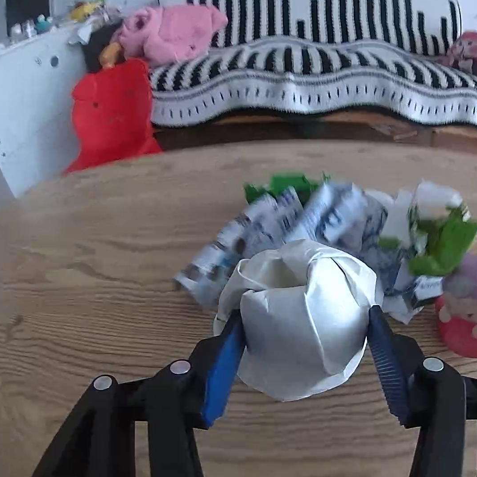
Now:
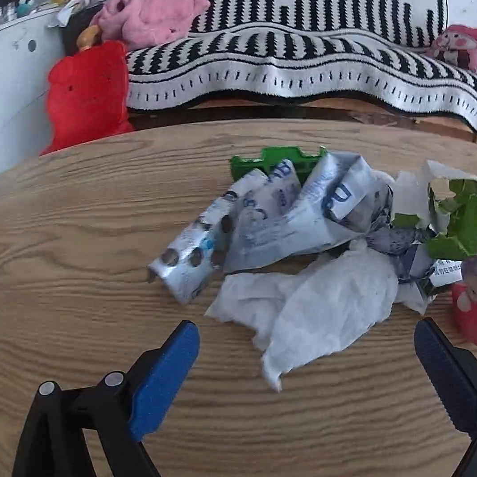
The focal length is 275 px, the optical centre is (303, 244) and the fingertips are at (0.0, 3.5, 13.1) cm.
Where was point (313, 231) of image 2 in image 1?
[308, 253]
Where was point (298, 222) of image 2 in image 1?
[295, 245]
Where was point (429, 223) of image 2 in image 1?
[413, 243]
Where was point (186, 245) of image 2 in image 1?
[206, 262]
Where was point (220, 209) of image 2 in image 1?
[233, 231]
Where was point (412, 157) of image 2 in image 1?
[416, 175]
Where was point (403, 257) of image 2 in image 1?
[389, 273]
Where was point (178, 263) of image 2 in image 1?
[199, 277]
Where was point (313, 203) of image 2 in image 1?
[308, 228]
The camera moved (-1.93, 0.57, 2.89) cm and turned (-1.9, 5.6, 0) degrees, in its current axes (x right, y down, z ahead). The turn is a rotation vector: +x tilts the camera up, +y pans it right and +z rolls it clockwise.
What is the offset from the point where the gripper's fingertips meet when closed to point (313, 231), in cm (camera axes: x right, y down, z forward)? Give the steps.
Same point in image 1: (308, 253)
Lens distortion: small
With the camera's turn undone = (308, 253) rotated by (1.9, -5.6, 0) degrees = (281, 244)
Shift in x = 281 - 313 = -32 px
Pixels from centre = 281 - 303 = -22 px
Depth = (focal length * move right - pixels from centre * move ahead) / shift = (275 * (-1.93) - (-22) * 2.89) / (-32) = (-530.75 - (-63.58)) / (-32) = -467.17 / (-32) = 14.6 cm
Right of the camera = (x - centre x) * depth / focal length = (313 - 303) * 14.6 / 275 = 0.5 cm
Down from the camera = (y - centre y) * depth / focal length = (231 - 244) * 14.6 / 275 = -0.7 cm
From the fingertips = (right, down, depth) - fingertips = (0.5, -0.7, 14.6) - (0.0, 3.5, 13.1) = (0.5, -4.2, 1.5) cm
Would the fingertips close on that exact spot? no
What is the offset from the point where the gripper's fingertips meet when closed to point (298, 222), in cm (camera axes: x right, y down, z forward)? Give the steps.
Same point in image 1: (295, 245)
Lens distortion: small
With the camera's turn undone = (295, 245) rotated by (1.9, -5.6, 0) degrees = (268, 236)
Shift in x = 268 - 298 = -30 px
Pixels from centre = 268 - 303 = -35 px
Depth = (focal length * move right - pixels from centre * move ahead) / shift = (275 * (-1.93) - (-35) * 2.89) / (-30) = (-530.75 - (-101.15)) / (-30) = -429.6 / (-30) = 14.3 cm
Right of the camera = (x - centre x) * depth / focal length = (298 - 303) * 14.3 / 275 = -0.3 cm
Down from the camera = (y - centre y) * depth / focal length = (222 - 244) * 14.3 / 275 = -1.1 cm
From the fingertips = (right, down, depth) - fingertips = (-0.3, -1.1, 14.3) - (0.0, 3.5, 13.1) = (-0.3, -4.6, 1.2) cm
Would the fingertips close on that exact spot? no
